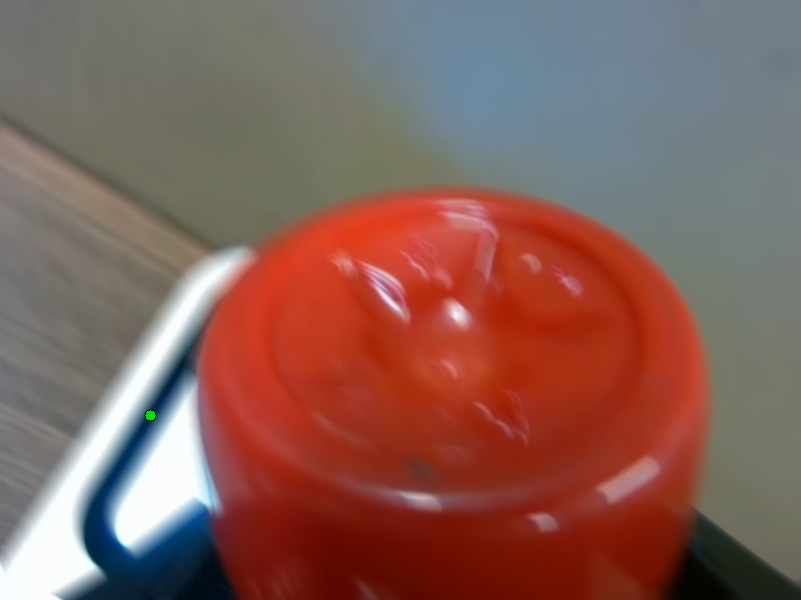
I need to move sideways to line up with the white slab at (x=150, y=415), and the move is 7.8 cm left.
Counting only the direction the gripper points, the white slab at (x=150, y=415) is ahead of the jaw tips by 4.4 cm.
